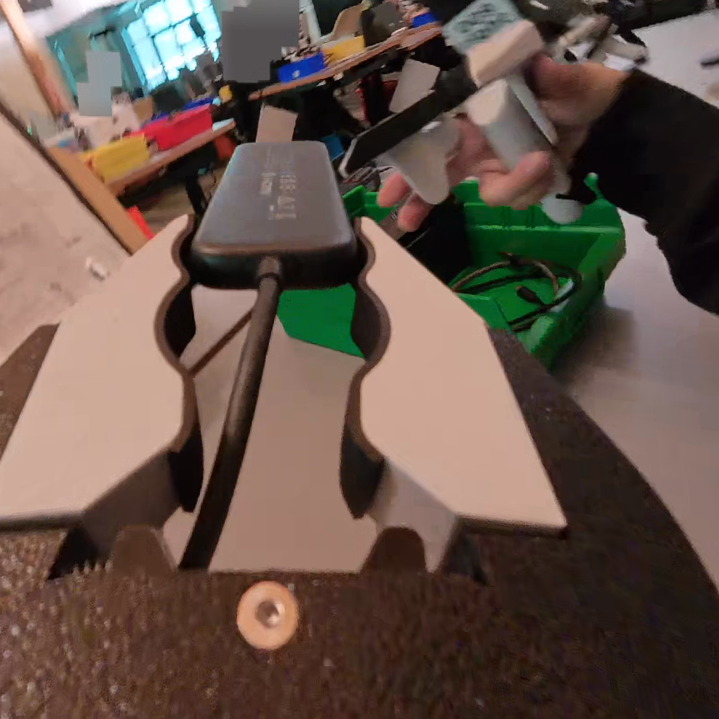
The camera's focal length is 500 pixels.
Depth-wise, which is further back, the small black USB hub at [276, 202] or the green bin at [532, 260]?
the green bin
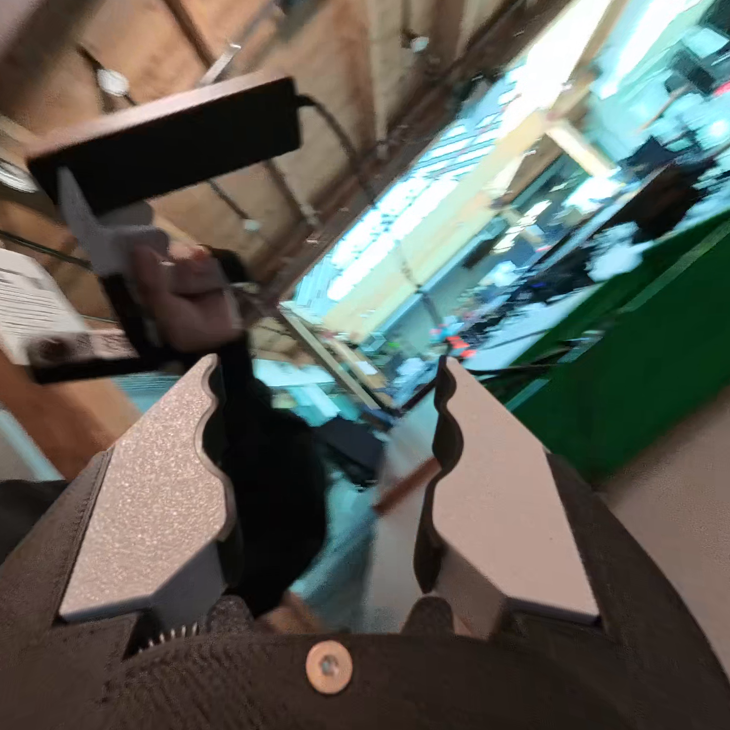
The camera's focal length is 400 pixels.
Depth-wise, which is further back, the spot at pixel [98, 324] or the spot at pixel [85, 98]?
the spot at pixel [98, 324]
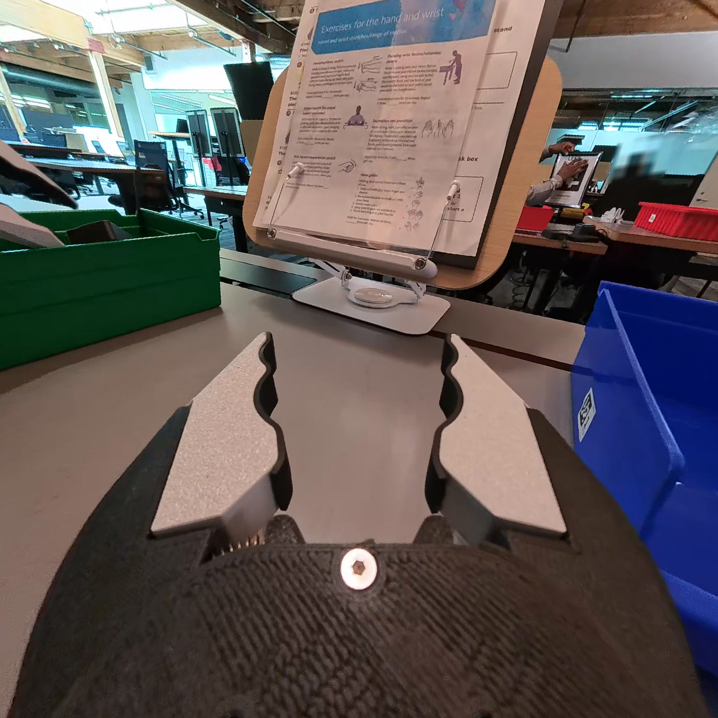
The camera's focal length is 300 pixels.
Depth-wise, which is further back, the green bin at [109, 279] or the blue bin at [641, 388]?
the green bin
